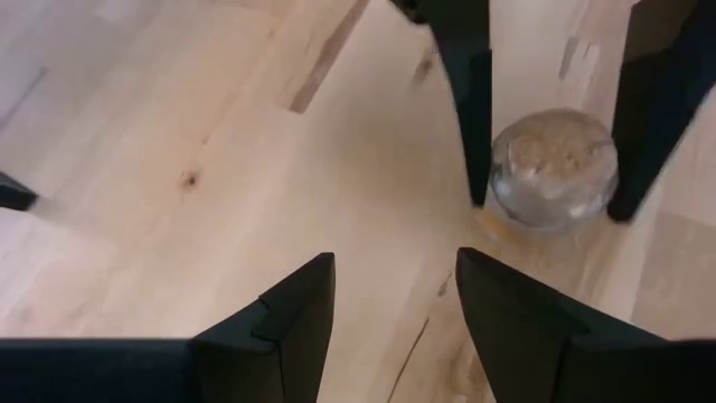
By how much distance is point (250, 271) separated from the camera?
17.5 cm

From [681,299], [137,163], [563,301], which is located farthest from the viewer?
[137,163]

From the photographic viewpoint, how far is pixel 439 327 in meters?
0.158

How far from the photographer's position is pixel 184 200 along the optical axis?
0.628 ft

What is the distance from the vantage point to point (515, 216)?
117mm

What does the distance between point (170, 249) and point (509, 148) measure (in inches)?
6.49

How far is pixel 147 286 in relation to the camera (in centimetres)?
17.9

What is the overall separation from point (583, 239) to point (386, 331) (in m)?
0.099

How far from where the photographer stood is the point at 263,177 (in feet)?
0.626

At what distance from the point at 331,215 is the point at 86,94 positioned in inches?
6.98

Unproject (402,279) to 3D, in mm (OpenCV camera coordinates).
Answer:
(19, 34, 167)

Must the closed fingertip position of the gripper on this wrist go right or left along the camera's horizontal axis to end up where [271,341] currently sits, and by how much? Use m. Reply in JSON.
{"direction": "left", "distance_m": 0.026}

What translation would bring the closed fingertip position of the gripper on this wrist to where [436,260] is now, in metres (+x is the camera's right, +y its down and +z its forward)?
(0.025, 0.006, 0.058)

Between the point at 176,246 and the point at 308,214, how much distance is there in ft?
0.229

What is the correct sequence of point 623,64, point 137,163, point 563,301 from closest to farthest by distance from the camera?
point 563,301, point 623,64, point 137,163

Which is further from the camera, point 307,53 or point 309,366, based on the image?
point 307,53

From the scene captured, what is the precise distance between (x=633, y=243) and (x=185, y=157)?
227 mm

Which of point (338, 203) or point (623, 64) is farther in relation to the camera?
point (338, 203)

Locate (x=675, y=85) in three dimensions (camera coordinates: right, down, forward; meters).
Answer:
(0.083, -0.032, 0.095)

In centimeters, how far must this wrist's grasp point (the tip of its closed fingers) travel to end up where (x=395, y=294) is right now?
6.0

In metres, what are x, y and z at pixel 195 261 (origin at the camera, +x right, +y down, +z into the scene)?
(-0.083, 0.028, 0.180)

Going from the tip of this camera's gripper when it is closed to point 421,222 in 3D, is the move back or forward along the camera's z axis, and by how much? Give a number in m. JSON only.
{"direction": "forward", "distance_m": 0.065}

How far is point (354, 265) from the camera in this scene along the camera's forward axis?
6.73 inches

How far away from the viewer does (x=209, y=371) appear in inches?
1.71

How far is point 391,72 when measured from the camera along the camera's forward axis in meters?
0.203

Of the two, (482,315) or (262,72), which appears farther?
(262,72)

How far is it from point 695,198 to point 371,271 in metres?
0.152
